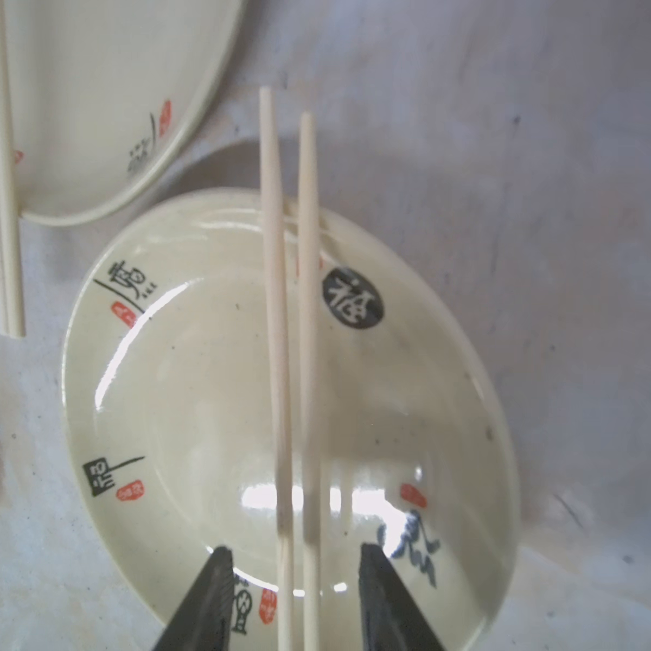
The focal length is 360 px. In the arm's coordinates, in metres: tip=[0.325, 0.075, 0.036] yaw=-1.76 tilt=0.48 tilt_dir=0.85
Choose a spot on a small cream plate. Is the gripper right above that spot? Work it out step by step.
Small cream plate: pixel (166, 367)
Spot straight below the gripper: (327, 508)
Error right in the picture ~ -0.060 m
Error up in the picture ~ 0.035 m
Picture right, in the arm's axes = (cos(yaw), sin(yaw)) = (cos(-1.76), sin(-1.76)) = (-0.188, -0.982)
Picture up, in the arm's axes = (-sin(yaw), cos(yaw)) = (0.982, -0.188)
Move = error right * picture right + error up * picture up = -0.060 * (-0.188, -0.982) + 0.035 * (0.982, -0.188) = (0.046, 0.052) m
New position = tip + move = (0.325, 0.075) + (0.046, 0.052) = (0.371, 0.127) m
Distance to move = sqrt(0.046**2 + 0.052**2) = 0.069 m
Lined up (within 0.02 m)? 0.069 >= 0.02, so no
